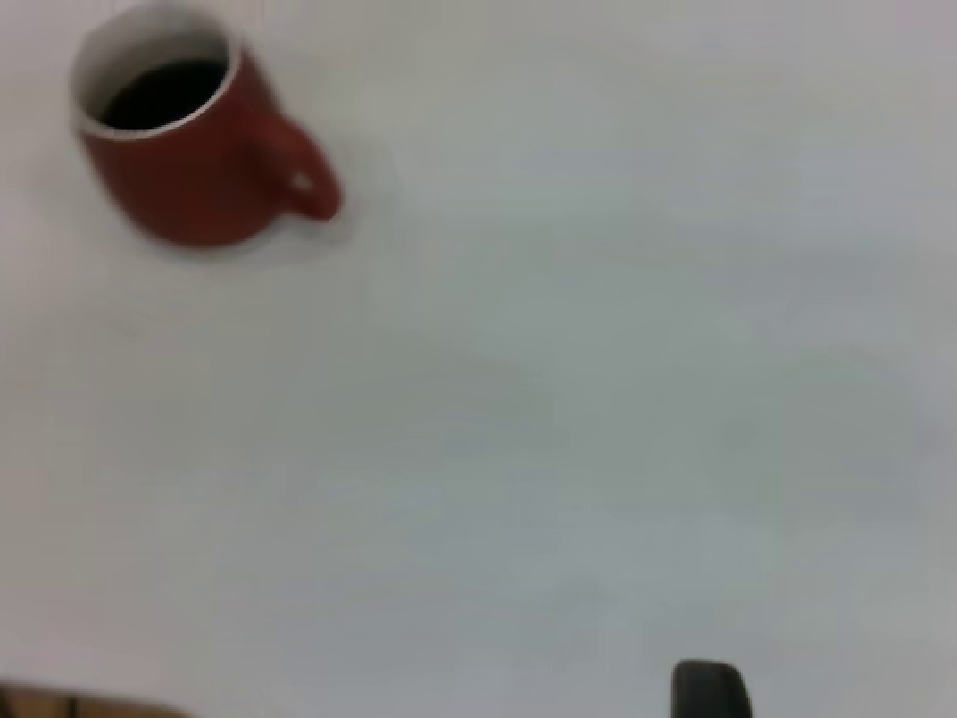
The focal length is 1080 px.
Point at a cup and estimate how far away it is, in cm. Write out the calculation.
Position in the image: (188, 150)
Edge pixels: (113, 195), (268, 84)
Size in pixels = √((268 − 113)² + (195 − 84)²) = 191 px
Actual size ≈ 9.3 cm
Distance from the camera = focal length × actual size / size in pixels = 1080 × 9.3 / 191 = 52.6 cm
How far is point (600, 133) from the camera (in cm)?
58.9
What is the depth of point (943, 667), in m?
0.47
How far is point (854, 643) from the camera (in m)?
0.48
